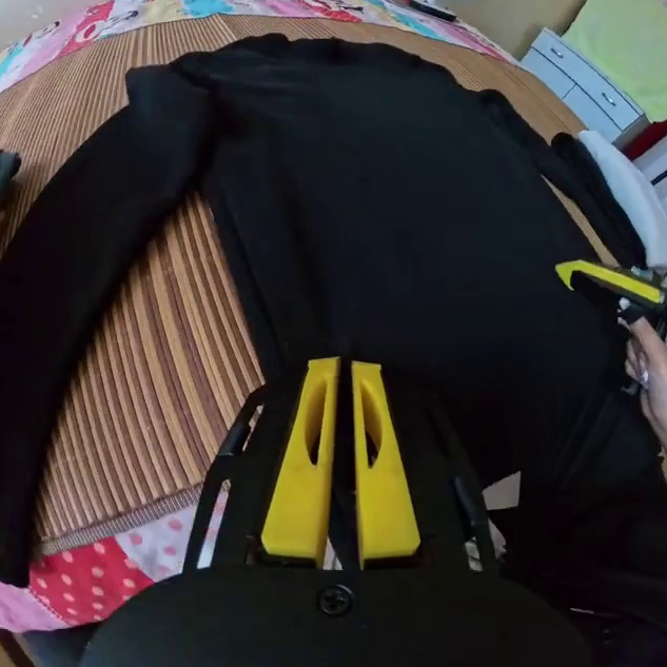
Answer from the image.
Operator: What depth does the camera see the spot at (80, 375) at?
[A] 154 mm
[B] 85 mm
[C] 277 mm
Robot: [A] 154 mm
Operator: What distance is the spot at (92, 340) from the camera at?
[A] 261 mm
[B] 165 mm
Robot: [B] 165 mm
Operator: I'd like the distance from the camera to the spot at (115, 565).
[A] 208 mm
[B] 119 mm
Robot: [B] 119 mm
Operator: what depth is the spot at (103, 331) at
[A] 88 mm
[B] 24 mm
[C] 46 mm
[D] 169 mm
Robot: [D] 169 mm
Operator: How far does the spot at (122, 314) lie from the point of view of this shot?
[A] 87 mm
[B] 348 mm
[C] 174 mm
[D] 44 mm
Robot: [C] 174 mm
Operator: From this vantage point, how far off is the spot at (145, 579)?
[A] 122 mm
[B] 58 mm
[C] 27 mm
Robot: [A] 122 mm
